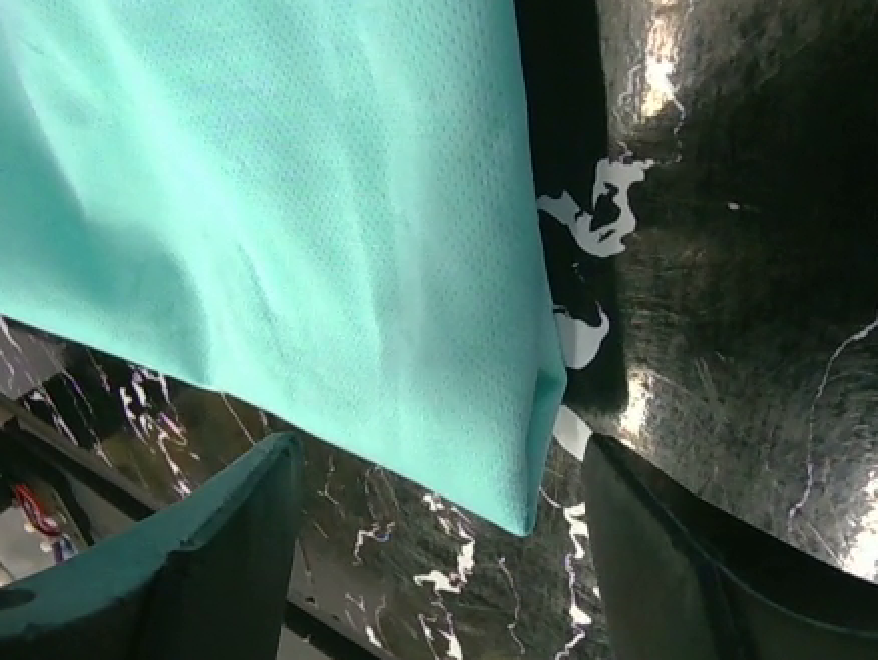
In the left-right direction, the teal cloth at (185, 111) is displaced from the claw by 5.5 cm left.
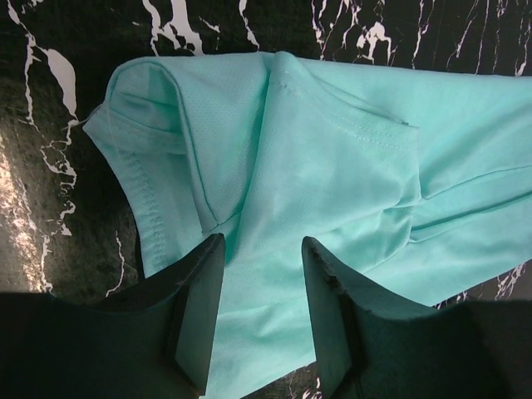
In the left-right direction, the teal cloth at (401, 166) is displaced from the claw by 9.6 cm right.
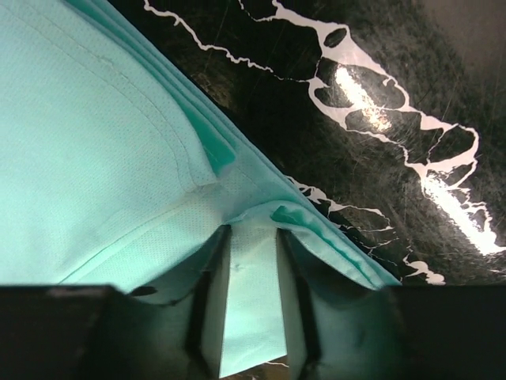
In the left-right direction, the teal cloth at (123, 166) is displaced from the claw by 5.6 cm left.
